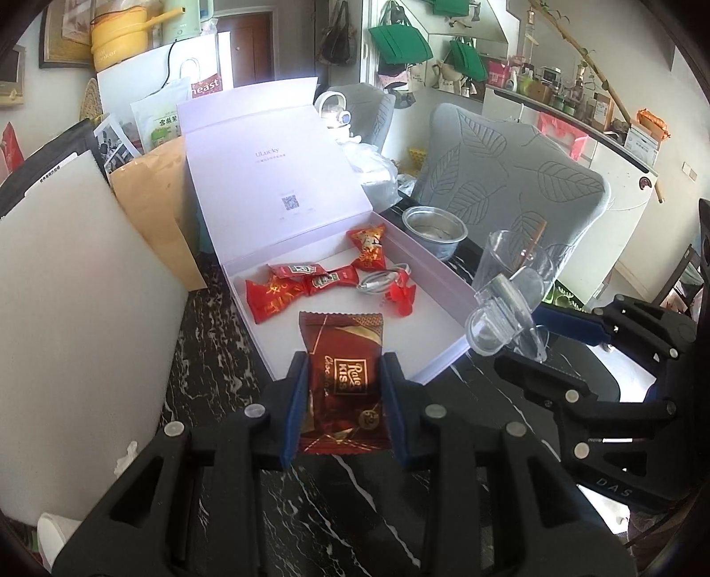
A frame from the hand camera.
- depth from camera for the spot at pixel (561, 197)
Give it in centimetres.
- 38.6 centimetres
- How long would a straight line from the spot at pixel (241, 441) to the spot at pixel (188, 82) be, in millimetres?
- 795 millimetres
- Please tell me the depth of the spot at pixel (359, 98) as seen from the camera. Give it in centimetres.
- 67.7 centimetres
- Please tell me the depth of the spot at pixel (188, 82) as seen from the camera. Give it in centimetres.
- 46.9 centimetres
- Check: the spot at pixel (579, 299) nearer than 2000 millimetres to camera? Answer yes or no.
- Yes
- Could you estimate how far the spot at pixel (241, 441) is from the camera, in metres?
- 0.061 metres
